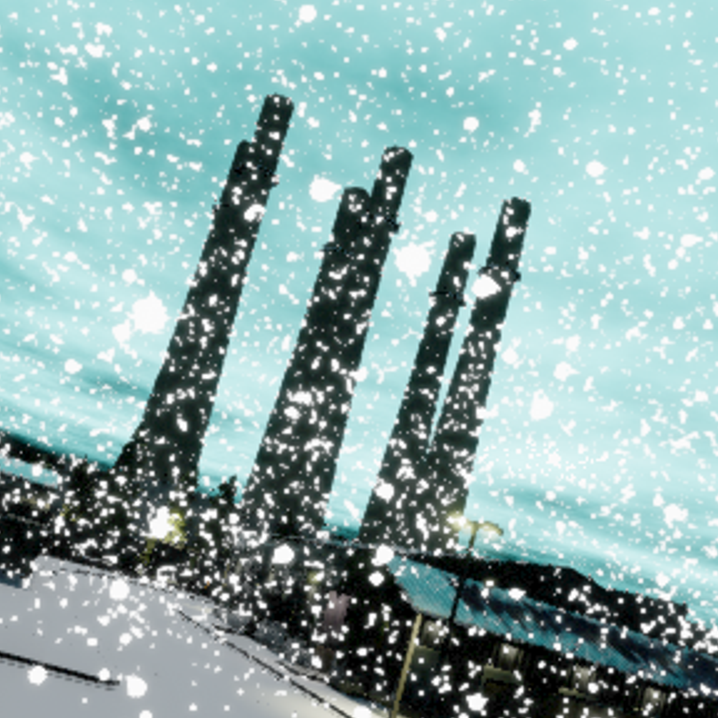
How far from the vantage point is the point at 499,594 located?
45.9m

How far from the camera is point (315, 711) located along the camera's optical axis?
34.1 metres

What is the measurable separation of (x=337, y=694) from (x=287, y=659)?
400 inches

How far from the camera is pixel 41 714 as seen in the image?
18.8 m

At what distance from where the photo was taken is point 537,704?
40.9 metres

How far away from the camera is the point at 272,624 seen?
179 ft

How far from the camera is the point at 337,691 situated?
41743 mm

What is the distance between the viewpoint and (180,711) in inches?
976

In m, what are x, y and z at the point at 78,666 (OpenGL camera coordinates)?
(-9.70, -10.76, -25.24)

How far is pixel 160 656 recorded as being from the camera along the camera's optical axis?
35.4 meters

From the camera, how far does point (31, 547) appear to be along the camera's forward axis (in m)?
43.0

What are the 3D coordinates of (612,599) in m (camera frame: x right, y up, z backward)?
(14.55, -14.82, -49.79)

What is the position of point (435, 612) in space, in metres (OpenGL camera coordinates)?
(3.41, -12.52, -38.68)
